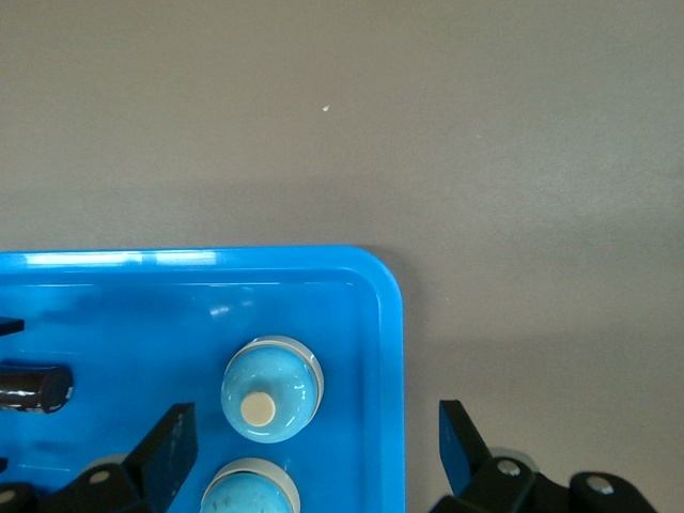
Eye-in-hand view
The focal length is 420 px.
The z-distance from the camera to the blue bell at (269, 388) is 237mm.
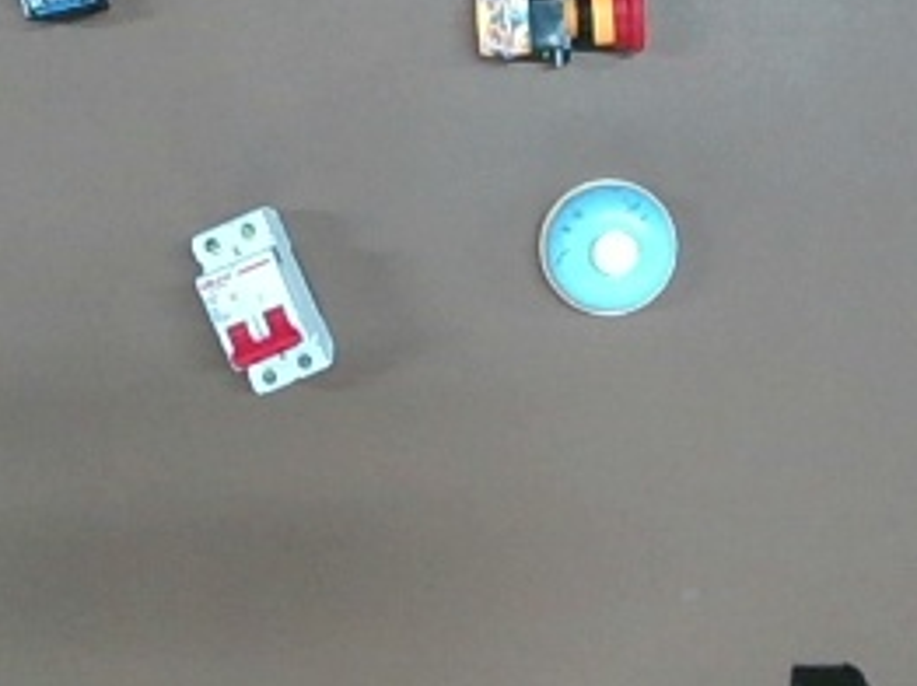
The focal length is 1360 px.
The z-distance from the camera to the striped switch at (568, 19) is 617mm.
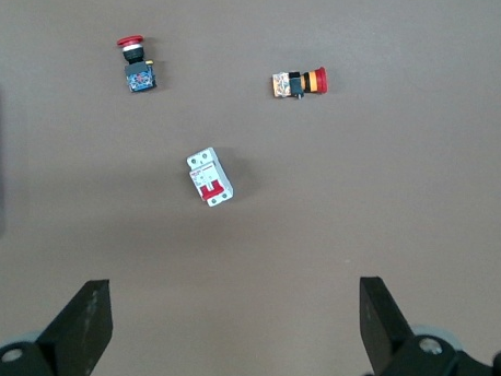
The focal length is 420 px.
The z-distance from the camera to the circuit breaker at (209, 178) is 581mm.
